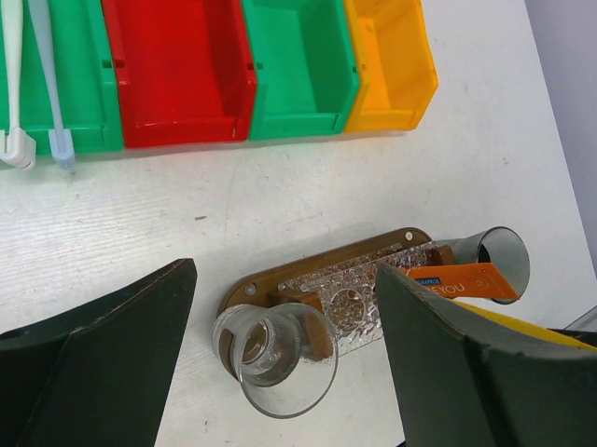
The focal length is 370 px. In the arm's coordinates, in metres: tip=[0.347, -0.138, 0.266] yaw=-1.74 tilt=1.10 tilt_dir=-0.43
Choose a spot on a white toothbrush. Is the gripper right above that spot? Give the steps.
White toothbrush: pixel (17, 146)
Going straight down, the gripper lands at: (183, 277)
Error right in the image ≈ -0.136 m
Error up in the image ≈ 0.092 m
Image right, in the arm's axes = (cos(yaw), sin(yaw)) = (cos(-1.74), sin(-1.74)) = (-0.168, -0.986)
Image up, in the arm's axes = (-sin(yaw), cos(yaw)) = (0.986, -0.168)
Move = error right · image right + error up · image up = -0.136 · (-0.168, -0.986) + 0.092 · (0.986, -0.168) = (0.114, 0.119) m
New position = tip + move = (0.347, -0.138) + (0.114, 0.119) = (0.461, -0.019) m
Length of the move = √(0.114² + 0.119²) = 0.165 m
Lined up (within 0.02 m)? 0.165 ≥ 0.02, so no
